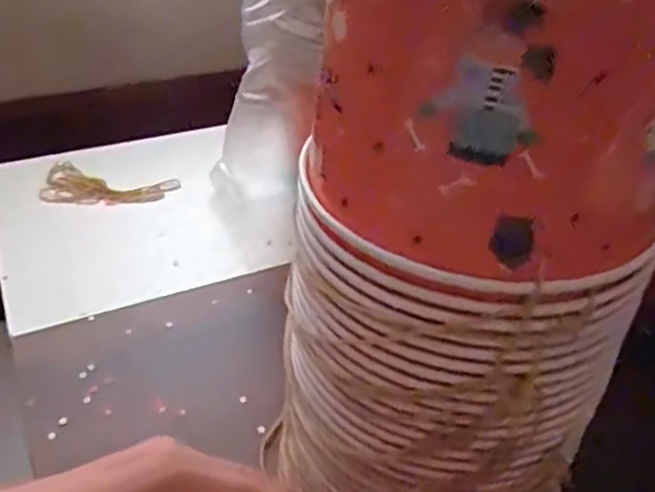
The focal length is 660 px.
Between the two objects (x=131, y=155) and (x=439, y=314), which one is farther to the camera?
(x=131, y=155)

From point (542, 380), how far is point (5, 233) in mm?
533

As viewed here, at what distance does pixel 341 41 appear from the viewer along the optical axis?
0.772ft

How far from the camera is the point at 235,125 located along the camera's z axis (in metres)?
0.641

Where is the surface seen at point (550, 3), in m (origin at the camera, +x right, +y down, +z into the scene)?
(0.069, -0.075, 0.206)

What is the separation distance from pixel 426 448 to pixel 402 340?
0.063 m

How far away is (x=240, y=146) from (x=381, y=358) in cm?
42.0

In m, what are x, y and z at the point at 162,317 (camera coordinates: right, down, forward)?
(-0.135, 0.058, 0.539)

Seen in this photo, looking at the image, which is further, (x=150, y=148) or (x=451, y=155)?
(x=150, y=148)

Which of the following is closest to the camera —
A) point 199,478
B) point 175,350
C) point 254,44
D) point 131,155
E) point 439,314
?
point 199,478

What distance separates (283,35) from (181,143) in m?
0.279

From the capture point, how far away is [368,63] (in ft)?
0.757

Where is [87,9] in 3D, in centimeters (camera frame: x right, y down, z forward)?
(-35.6, -35.0, 98.1)

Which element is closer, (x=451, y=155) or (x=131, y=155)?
(x=451, y=155)

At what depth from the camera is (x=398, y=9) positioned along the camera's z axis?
0.722 feet

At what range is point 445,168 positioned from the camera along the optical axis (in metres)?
0.230

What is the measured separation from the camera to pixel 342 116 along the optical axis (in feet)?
0.799

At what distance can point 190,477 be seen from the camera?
0.210 meters

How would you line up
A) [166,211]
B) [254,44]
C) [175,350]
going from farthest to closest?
[166,211], [254,44], [175,350]

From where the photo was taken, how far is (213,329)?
1.772ft

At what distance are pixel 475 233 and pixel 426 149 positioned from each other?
0.114 ft

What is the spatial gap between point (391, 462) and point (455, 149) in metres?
0.156

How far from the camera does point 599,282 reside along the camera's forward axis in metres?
0.244
